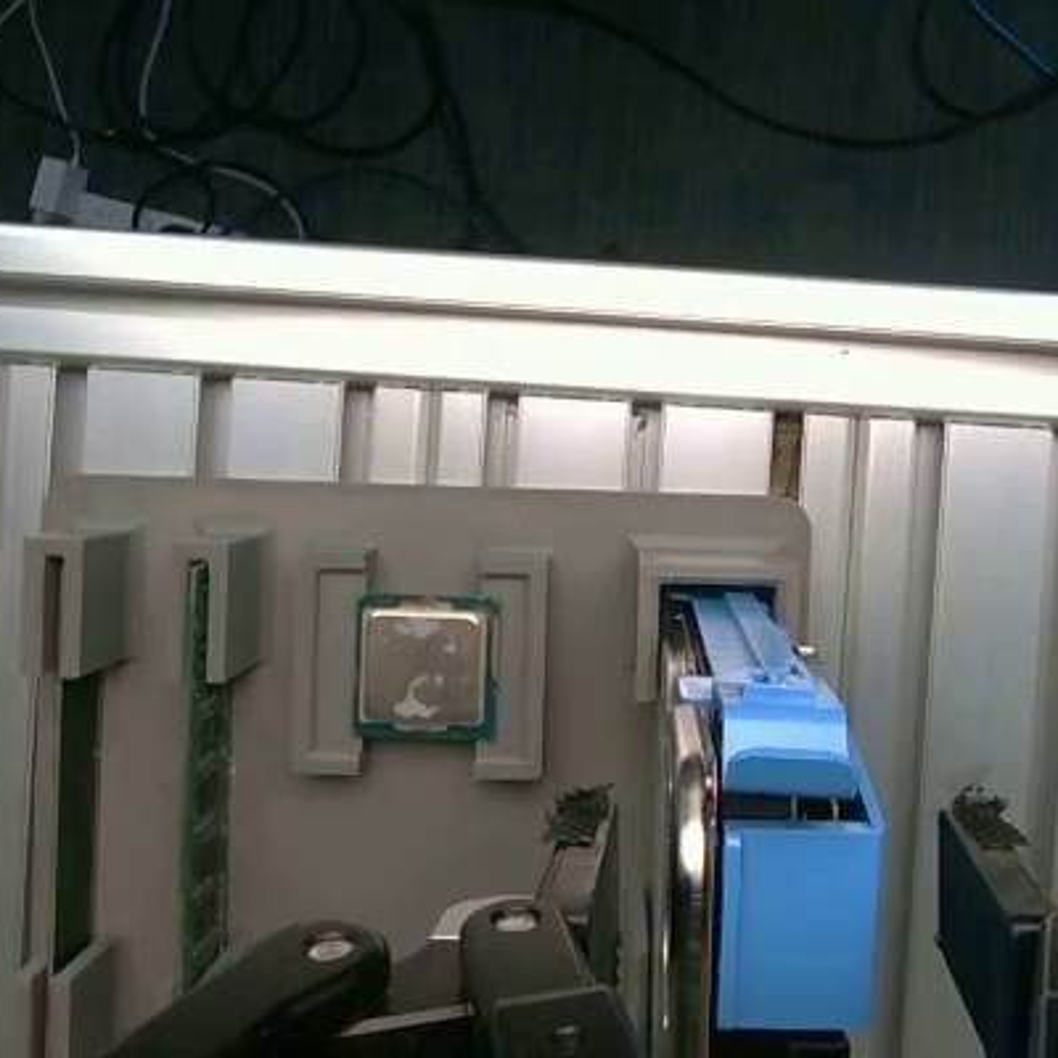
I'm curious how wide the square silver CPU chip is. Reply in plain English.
The real-world width of the square silver CPU chip is close to 1.3 inches.
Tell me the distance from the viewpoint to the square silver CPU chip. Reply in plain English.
From the viewpoint of this photo, the square silver CPU chip is 10.6 inches away.
